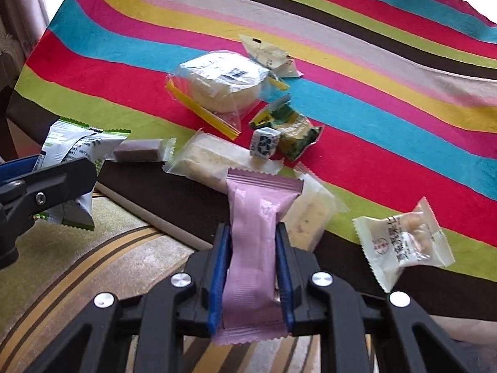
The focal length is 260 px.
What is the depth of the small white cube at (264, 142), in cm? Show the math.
Actual size ~ 2.0 cm
Opposite edges: (251, 138), (277, 146)
Size in pixels = sqrt((277 - 251)**2 + (146 - 138)**2) = 27 px
Distance = focal length * actual size / size in pixels = 260 * 2.0 / 27 = 19.3 cm
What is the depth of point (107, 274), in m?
0.120
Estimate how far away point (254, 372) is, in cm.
9.6
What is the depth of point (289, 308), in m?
0.071
